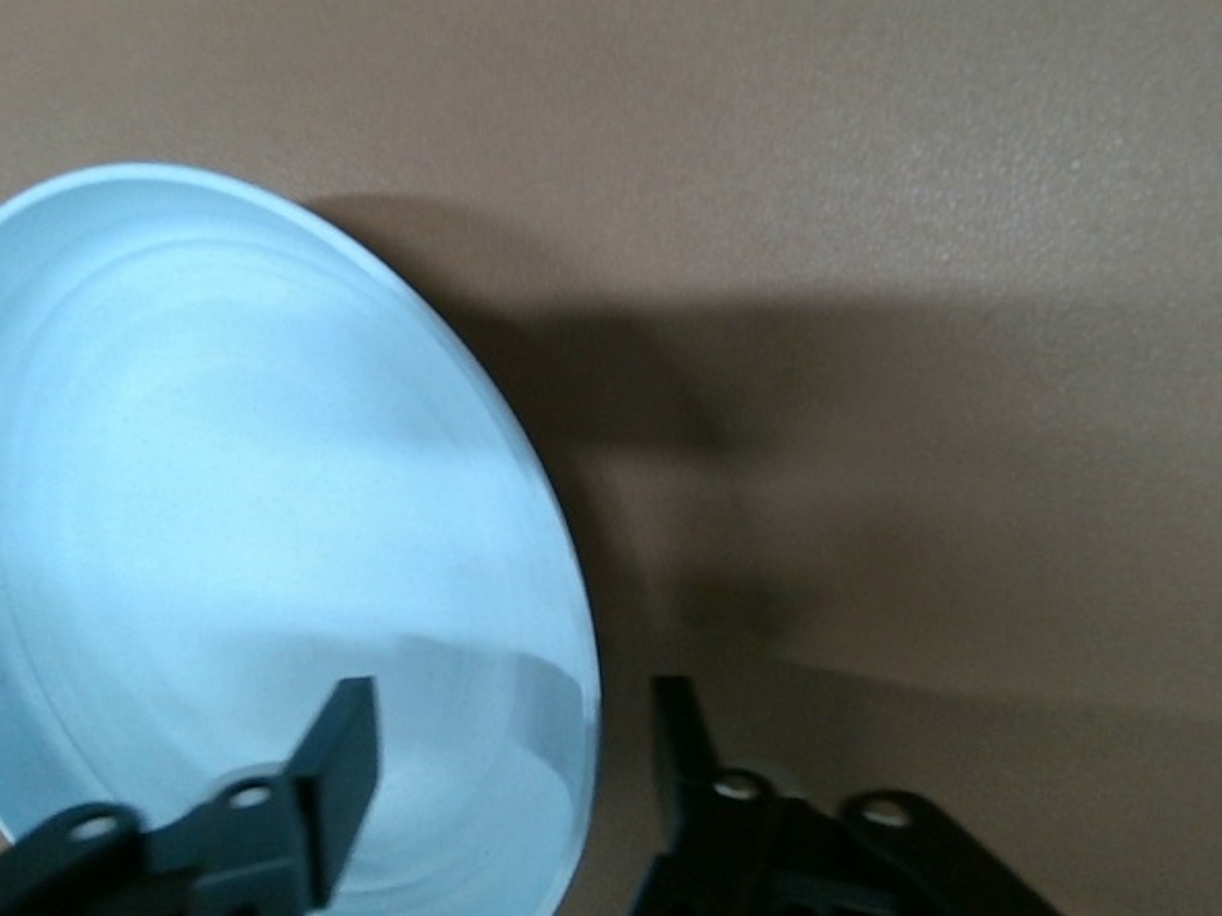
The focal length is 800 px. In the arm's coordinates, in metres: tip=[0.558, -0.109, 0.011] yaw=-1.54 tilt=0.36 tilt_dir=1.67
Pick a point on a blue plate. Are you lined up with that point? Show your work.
Blue plate: at (211, 524)
Going straight down, the gripper lands at: (528, 695)
Error right in the image ≈ -0.085 m
Error up in the image ≈ 0.031 m
Image right, in the arm's axes = (cos(yaw), sin(yaw)) = (cos(-1.54), sin(-1.54)) = (0.031, -1.000)
Image up, in the arm's axes = (-sin(yaw), cos(yaw)) = (1.000, 0.031)
Move = error right × image right + error up × image up = -0.085 × (0.031, -1.000) + 0.031 × (1.000, 0.031) = (0.028, 0.086) m
Goal = tip + move = (0.558, -0.109) + (0.028, 0.086) = (0.586, -0.023) m
Distance to move = √(0.028² + 0.086²) = 0.090 m
Lined up (within 0.02 m)? 0.090 ≥ 0.02, so no
